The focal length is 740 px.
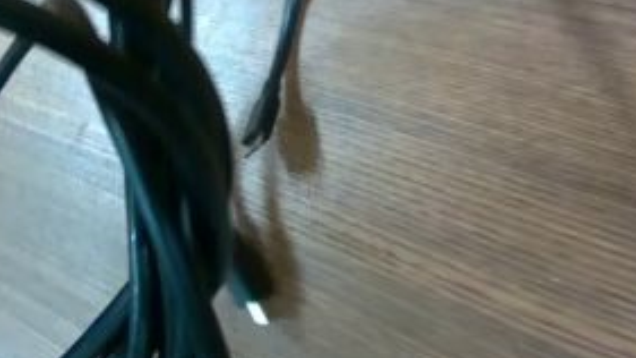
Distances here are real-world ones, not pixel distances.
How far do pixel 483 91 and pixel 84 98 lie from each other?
182 mm

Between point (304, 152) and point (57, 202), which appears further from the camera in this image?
point (57, 202)

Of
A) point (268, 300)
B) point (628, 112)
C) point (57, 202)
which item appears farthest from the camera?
point (57, 202)

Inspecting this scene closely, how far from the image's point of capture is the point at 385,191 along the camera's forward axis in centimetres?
29.2

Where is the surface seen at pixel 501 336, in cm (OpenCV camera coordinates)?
(6.1, 5.4, 27.2)

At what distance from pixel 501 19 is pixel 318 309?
0.127 metres

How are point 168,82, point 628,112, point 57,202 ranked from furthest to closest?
point 57,202 > point 628,112 > point 168,82

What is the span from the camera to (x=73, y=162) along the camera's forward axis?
1.128 ft

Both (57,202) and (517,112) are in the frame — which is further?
(57,202)

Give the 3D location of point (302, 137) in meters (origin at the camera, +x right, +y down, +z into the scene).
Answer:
(-0.008, -0.017, 0.307)

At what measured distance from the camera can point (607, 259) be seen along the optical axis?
0.870 feet

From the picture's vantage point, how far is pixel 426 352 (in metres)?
0.279

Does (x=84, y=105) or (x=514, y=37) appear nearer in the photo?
(x=514, y=37)

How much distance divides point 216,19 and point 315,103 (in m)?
0.064

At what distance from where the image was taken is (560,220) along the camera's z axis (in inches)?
10.70

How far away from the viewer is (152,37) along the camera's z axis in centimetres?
11.3

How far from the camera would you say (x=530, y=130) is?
27.9 centimetres

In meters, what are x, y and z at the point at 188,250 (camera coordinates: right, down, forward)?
(-0.022, 0.012, 0.124)

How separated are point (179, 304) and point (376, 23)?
0.202 m

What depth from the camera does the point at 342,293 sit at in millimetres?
291

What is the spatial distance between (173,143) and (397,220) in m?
0.181

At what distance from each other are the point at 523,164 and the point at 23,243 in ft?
0.753

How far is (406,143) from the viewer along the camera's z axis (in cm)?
29.2
